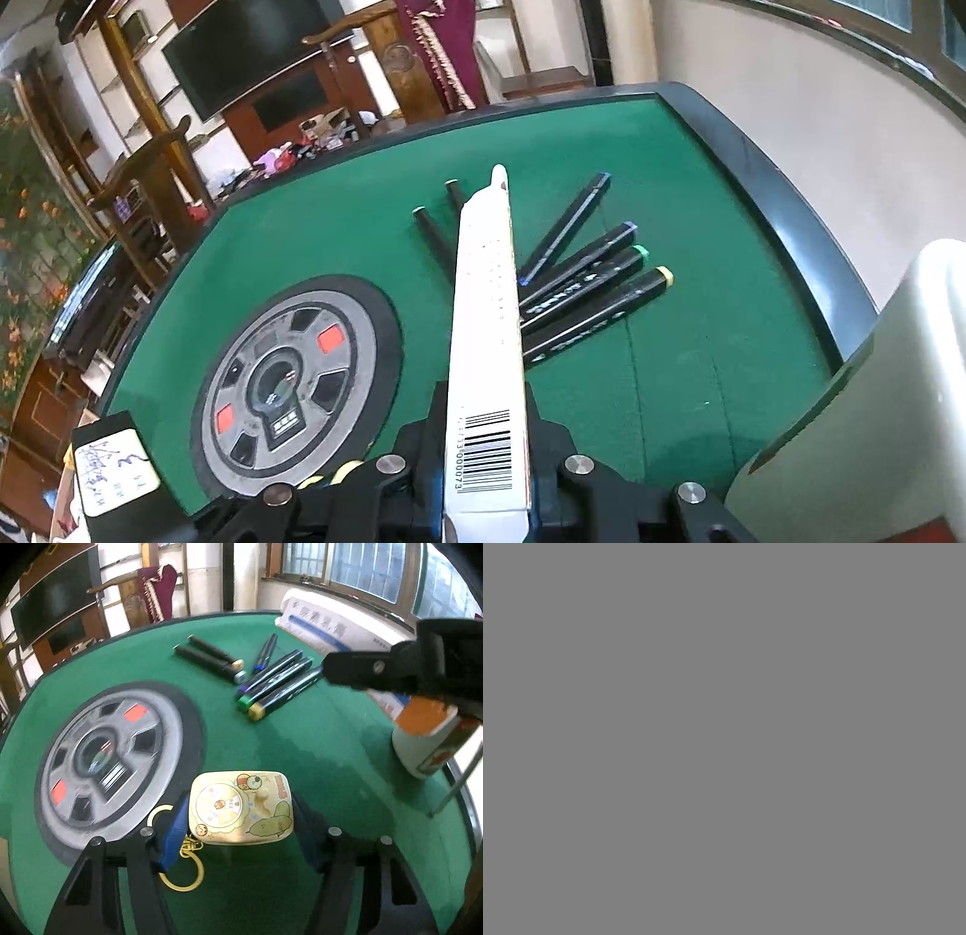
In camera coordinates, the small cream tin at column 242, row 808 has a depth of 10.2 cm.
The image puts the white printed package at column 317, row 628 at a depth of 9.1 cm.
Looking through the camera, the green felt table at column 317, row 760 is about 14.8 cm away.
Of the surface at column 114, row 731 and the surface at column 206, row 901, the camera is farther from the surface at column 114, row 731.
